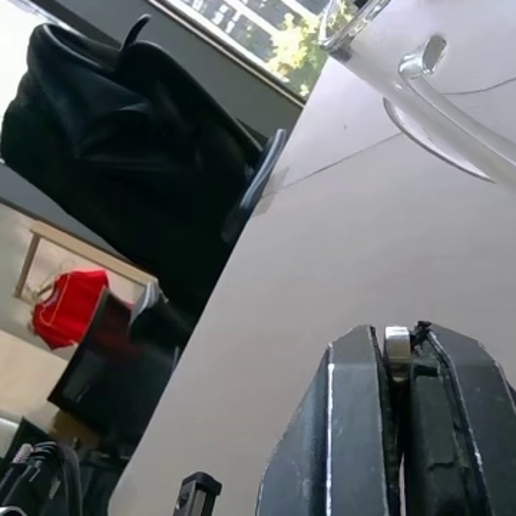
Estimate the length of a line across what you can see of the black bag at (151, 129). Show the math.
Real span: about 32.7 cm
Edge pixels: (77, 218), (194, 79)
Span in the image = sqrt((194 - 77)^2 + (218 - 79)^2) = 182 px
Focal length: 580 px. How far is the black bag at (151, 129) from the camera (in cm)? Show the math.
Distance from the camera = focal length * real span / span in the image = 580 * 32.7 / 182 = 104.2 cm
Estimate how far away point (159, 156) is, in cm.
98.4
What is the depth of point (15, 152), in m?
0.992
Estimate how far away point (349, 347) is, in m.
0.084
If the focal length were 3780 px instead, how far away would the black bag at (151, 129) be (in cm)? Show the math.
Distance from the camera = focal length * real span / span in the image = 3780 * 32.7 / 182 = 679.2 cm
